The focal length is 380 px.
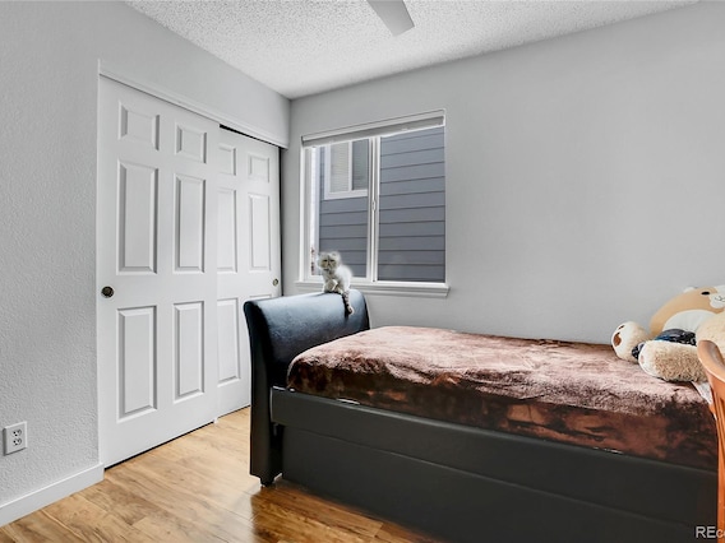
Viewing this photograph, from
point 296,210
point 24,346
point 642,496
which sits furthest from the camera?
point 296,210

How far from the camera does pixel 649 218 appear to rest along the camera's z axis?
2052 mm

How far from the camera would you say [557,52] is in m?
2.28

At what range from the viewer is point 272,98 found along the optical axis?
3.06 m

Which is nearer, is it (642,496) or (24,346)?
(642,496)

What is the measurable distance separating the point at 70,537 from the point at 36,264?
1.12 meters

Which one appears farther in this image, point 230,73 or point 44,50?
point 230,73

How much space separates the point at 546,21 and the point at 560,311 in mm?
1685

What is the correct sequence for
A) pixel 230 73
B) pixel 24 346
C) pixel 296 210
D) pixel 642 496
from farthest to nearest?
pixel 296 210
pixel 230 73
pixel 24 346
pixel 642 496

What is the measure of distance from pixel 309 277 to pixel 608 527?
2.50m

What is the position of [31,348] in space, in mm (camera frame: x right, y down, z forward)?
(-1433, 335, 1668)

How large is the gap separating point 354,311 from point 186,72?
182cm

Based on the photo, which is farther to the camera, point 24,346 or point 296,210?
point 296,210

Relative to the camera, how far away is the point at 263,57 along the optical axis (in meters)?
2.56

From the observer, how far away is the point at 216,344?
2609 millimetres

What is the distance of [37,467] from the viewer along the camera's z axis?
1.68 meters

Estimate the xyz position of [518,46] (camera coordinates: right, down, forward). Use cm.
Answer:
(99, -143, 238)

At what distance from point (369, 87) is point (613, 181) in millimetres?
1807

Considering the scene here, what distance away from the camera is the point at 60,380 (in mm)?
1762

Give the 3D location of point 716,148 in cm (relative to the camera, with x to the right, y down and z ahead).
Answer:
(182, -63, 191)

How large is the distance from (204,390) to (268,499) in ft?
3.47

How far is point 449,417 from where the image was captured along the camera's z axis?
143 centimetres

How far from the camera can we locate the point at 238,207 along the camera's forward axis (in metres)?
2.83
